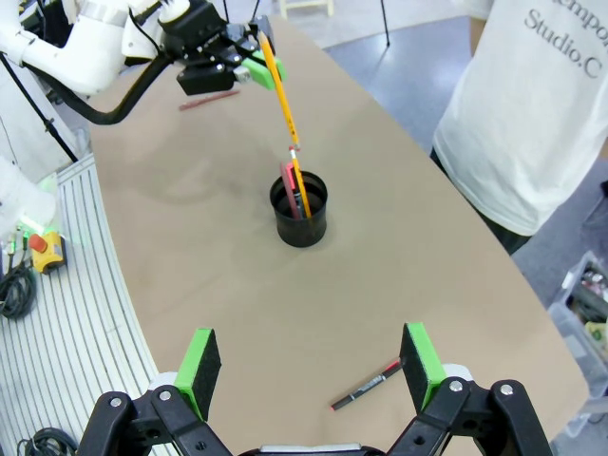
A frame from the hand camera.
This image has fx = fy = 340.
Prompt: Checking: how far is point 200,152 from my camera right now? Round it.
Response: 65 cm

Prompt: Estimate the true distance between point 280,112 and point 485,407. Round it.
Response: 69 cm

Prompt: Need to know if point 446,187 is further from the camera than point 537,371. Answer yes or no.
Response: yes

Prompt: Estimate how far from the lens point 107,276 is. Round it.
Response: 69 cm

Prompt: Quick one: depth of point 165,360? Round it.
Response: 49 cm

